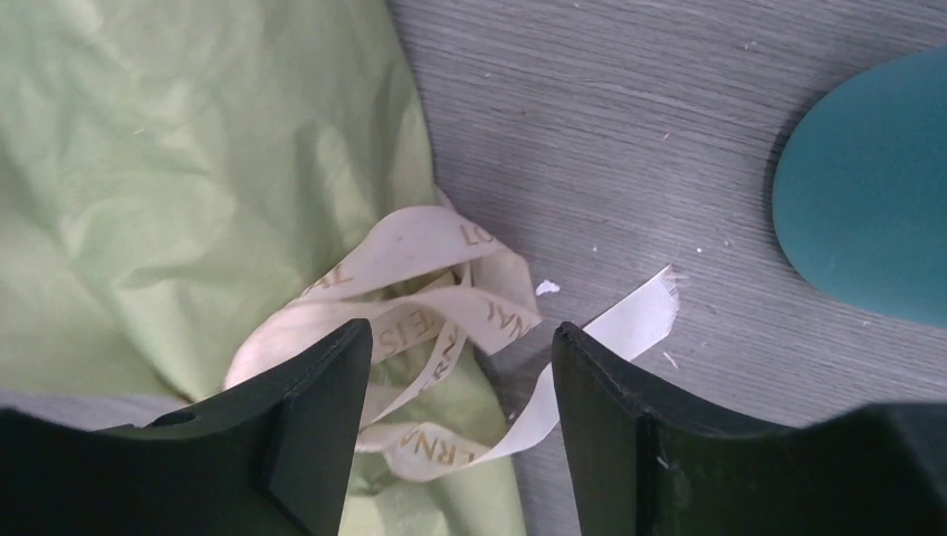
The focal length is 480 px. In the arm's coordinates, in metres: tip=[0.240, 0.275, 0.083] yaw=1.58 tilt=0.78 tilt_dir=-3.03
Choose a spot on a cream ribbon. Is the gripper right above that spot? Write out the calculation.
Cream ribbon: at (447, 307)
Where the gripper would land: (466, 317)
Gap right in the picture ~ -0.007 m
Gap up in the picture ~ 0.003 m
Picture right, in the arm's axes = (cos(yaw), sin(yaw)) = (cos(1.58), sin(1.58)) = (-0.009, 1.000)
Picture up, in the arm's axes = (-sin(yaw), cos(yaw)) = (-1.000, -0.009)
Move = gap right * picture right + gap up * picture up = -0.007 * (-0.009, 1.000) + 0.003 * (-1.000, -0.009) = (-0.003, -0.007) m
Target = tip + move = (0.240, 0.275) + (-0.003, -0.007) = (0.237, 0.268) m
Distance to move = sqrt((-0.003)**2 + (-0.007)**2) = 0.008 m
Lined up (within 0.02 m)? 0.008 < 0.02, so yes
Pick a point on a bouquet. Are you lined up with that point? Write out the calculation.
Bouquet: at (169, 168)
Where the gripper would land: (466, 317)
Gap right in the picture ~ -0.080 m
Gap up in the picture ~ 0.049 m
Picture right, in the arm's axes = (cos(yaw), sin(yaw)) = (cos(1.58), sin(1.58)) = (-0.009, 1.000)
Picture up, in the arm's axes = (-sin(yaw), cos(yaw)) = (-1.000, -0.009)
Move = gap right * picture right + gap up * picture up = -0.080 * (-0.009, 1.000) + 0.049 * (-1.000, -0.009) = (-0.048, -0.080) m
Target = tip + move = (0.240, 0.275) + (-0.048, -0.080) = (0.192, 0.195) m
Distance to move = sqrt((-0.048)**2 + (-0.080)**2) = 0.093 m
Lined up (within 0.02 m)? 0.093 >= 0.02, so no
